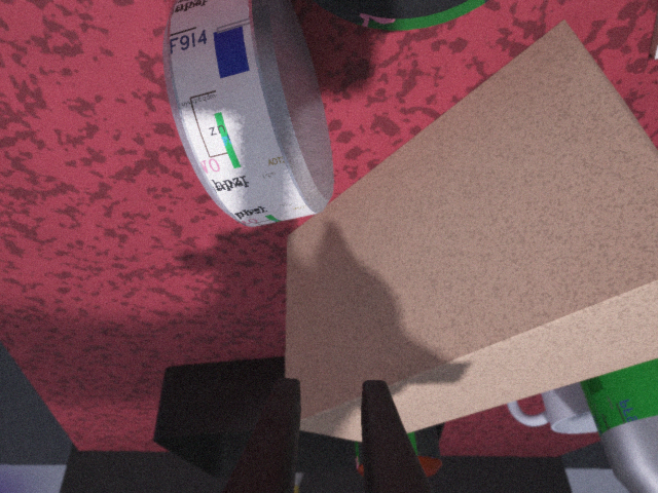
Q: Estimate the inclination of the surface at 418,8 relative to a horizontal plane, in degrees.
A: Roughly 79 degrees.
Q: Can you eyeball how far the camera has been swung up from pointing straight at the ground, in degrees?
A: Roughly 54 degrees.
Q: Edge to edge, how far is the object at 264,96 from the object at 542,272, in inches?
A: Roughly 1.8in.
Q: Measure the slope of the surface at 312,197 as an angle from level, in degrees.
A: Roughly 46 degrees.
